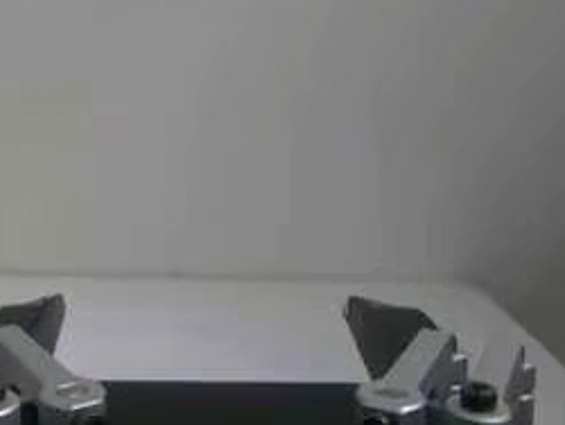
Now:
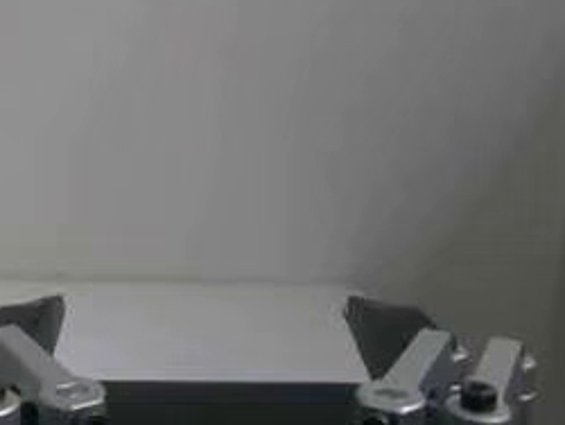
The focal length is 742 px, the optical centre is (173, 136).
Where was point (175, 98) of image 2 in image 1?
[283, 100]
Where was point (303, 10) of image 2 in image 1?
[412, 7]
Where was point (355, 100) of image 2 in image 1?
[468, 97]
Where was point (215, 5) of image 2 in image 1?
[322, 7]
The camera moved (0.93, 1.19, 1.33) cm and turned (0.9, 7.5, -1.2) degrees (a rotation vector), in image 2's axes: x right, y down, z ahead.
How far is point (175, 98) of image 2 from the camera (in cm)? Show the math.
Match in image 1: (283, 100)
Lens distortion: small
Corrected for the turn = (283, 100) rotated by (-0.9, -7.5, 1.2) degrees = (186, 113)
Disparity in y = 113 - 98 = 15 px
Pixels from centre = 113 - 136 = -23 px
Depth = (focal length × move down - pixels from centre × move ahead) / disparity = (742 × 1.19 - (-23) × 1.33) / 15 = (882.98 - (-30.59)) / 15 = 913.57 / 15 = 60.9 cm
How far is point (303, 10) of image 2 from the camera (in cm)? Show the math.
Match in image 1: (412, 7)
Lens distortion: small
Corrected for the turn = (412, 7) rotated by (-0.9, -7.5, 1.2) degrees = (311, 27)
Disparity in y = 27 - 10 = 17 px
Pixels from centre = 27 - 136 = -109 px
Depth = (focal length × move down - pixels from centre × move ahead) / disparity = (742 × 1.19 - (-109) × 1.33) / 17 = (882.98 - (-144.97)) / 17 = 1027.95 / 17 = 60.5 cm
